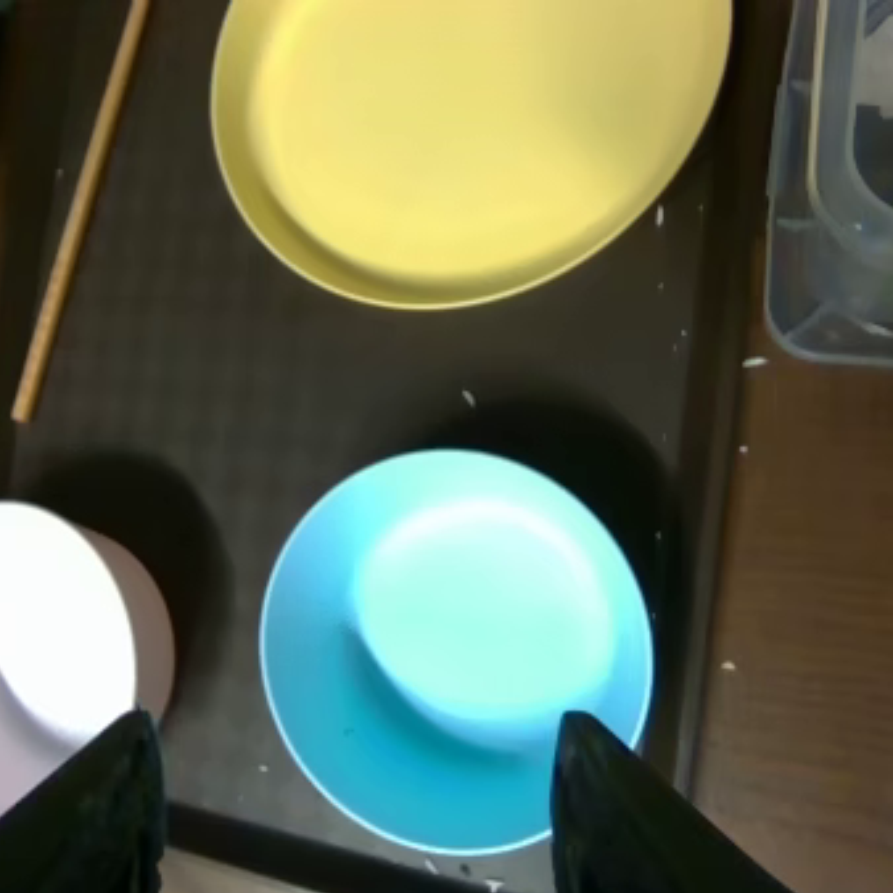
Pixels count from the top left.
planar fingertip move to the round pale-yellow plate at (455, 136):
Right: 0.038 m, then up: 0.053 m.
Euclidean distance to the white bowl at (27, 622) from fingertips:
0.298 m.
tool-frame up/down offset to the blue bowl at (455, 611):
Down: 0.099 m.
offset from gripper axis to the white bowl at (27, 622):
Left: 0.135 m, then down: 0.135 m.
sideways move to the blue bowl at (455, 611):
Right: 0.037 m.
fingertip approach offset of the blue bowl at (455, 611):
0.183 m.
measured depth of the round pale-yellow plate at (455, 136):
0.314 m.
